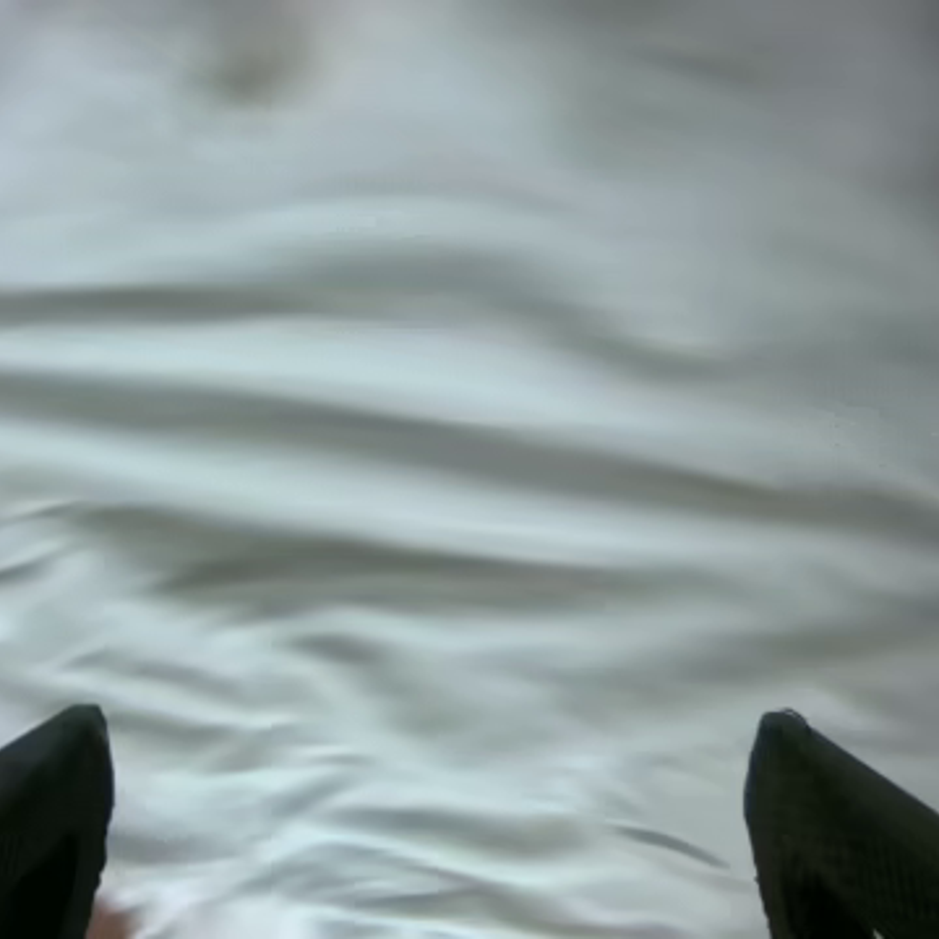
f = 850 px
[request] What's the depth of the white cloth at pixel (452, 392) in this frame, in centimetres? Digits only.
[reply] 18.5
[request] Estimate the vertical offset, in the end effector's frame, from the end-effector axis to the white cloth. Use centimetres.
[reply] 0.9 up
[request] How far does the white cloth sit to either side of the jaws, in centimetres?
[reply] 0.4 to the right
